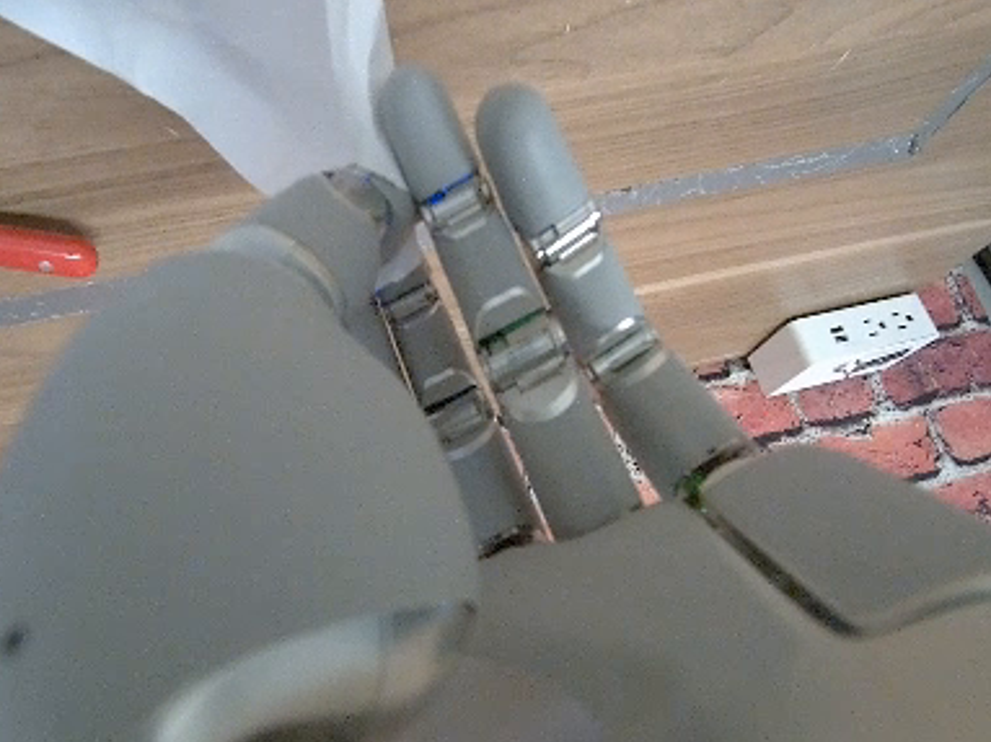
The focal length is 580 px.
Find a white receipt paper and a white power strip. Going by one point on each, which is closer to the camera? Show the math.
White receipt paper: at (109, 1), depth ≈ 15.5 cm
White power strip: at (839, 345), depth ≈ 53.2 cm
Comparison: 15.5 < 53.2
Answer: white receipt paper
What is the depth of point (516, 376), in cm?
11.4
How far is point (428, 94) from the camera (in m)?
0.113
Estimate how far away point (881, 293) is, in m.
0.545
